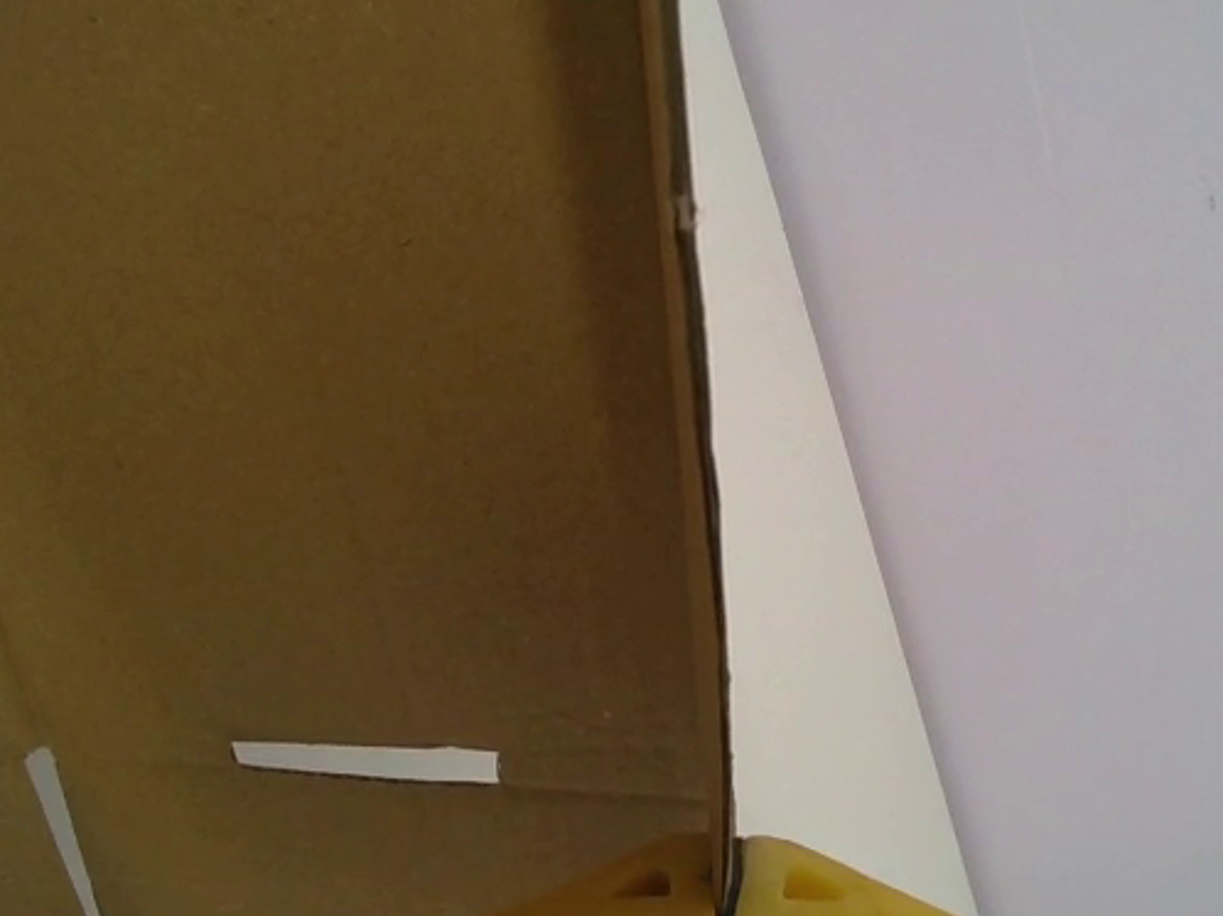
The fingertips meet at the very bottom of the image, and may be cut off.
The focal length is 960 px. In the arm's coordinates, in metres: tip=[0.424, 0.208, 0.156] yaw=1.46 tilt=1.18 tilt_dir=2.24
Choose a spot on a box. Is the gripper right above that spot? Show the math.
Box: at (305, 389)
Where the gripper would land: (123, 856)
Gap right in the picture ≈ -0.012 m (measured in the arm's xy plane; from this camera angle, the point appears right of the landing spot)
Gap up in the picture ≈ 0.062 m
Picture right, in the arm's axes = (cos(yaw), sin(yaw)) = (cos(1.46), sin(1.46)) = (0.111, 0.994)
Picture up, in the arm's axes = (-sin(yaw), cos(yaw)) = (-0.994, 0.111)
Move = gap right · picture right + gap up · picture up = -0.012 · (0.111, 0.994) + 0.062 · (-0.994, 0.111) = (-0.063, -0.005) m
Target = tip + move = (0.424, 0.208) + (-0.063, -0.005) = (0.361, 0.203) m
Length of the move = √((-0.063)² + (-0.005)²) = 0.063 m
Lined up (within 0.02 m)? 0.063 ≥ 0.02, so no
